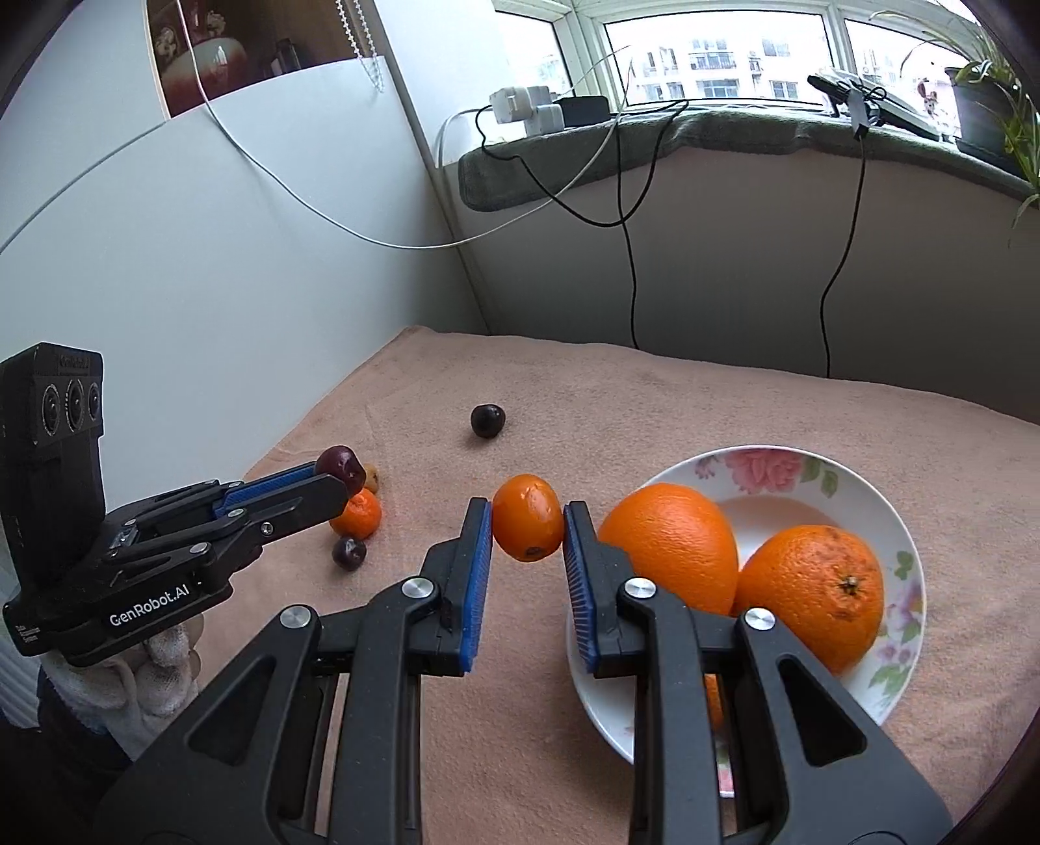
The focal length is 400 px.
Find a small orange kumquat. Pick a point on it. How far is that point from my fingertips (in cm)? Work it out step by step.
Where the fingertips would meet: at (525, 521), depth ≈ 12.9 cm
Small orange kumquat: at (526, 528), depth ≈ 11.3 cm
Forward = object depth - fingertip depth = 11.3 - 12.9 = -1.6 cm
Right of the fingertips ≈ 0.0 cm
Down from the fingertips ≈ -0.3 cm
Straight-line distance = √(forward² + right² + down²) = √((-1.6)² + 0.0² + (-0.3)²) = 1.6 cm
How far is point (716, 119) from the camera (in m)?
0.27
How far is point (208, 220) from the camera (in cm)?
26.8
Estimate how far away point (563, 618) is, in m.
0.19
